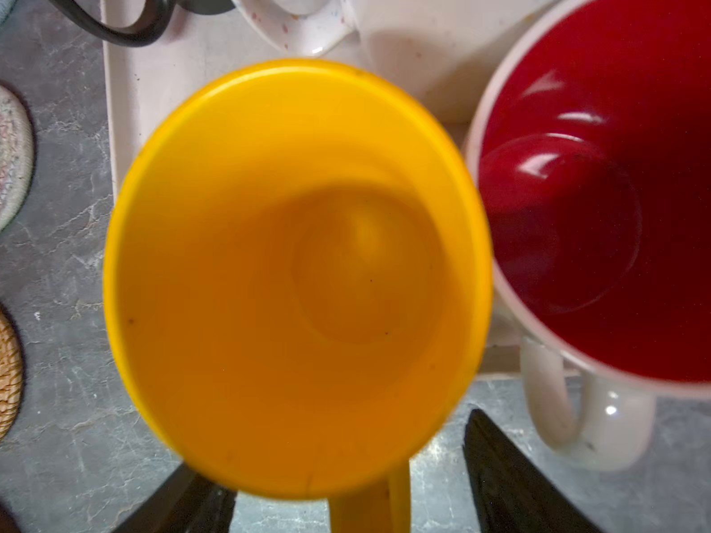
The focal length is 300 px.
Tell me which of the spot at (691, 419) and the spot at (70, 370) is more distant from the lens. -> The spot at (70, 370)
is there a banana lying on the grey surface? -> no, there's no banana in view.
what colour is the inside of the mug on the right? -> deep red
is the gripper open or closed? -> the gripper is open, with its two dark fingers apart.
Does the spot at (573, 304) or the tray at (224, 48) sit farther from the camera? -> The tray at (224, 48)
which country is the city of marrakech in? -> morocco
